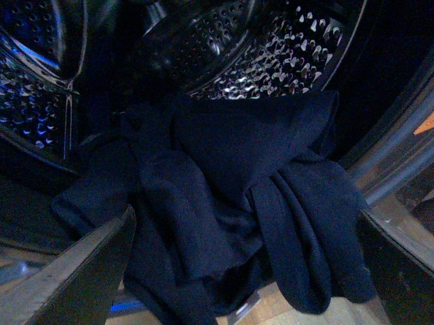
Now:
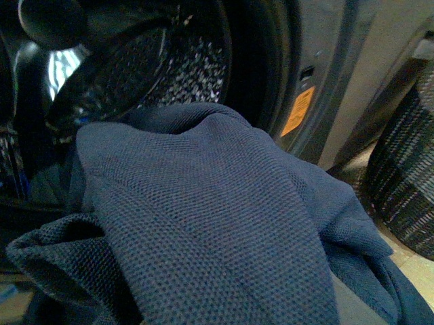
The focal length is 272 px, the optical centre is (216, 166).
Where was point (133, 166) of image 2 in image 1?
moved
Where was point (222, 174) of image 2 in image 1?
moved
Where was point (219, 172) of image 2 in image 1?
moved
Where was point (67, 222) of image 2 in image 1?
on the gripper
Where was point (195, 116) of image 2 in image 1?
moved
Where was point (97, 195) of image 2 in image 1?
on the gripper
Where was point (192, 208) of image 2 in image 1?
moved
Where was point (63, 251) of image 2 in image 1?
on the gripper
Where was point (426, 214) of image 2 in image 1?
out of view
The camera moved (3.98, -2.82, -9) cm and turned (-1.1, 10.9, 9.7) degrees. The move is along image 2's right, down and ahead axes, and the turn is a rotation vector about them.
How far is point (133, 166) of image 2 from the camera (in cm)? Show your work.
In image 1: it moved, so can't triangulate
Estimated depth ≈ 7.0 cm
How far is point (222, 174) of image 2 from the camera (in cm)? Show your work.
In image 1: it moved, so can't triangulate
Estimated depth ≈ 7.0 cm
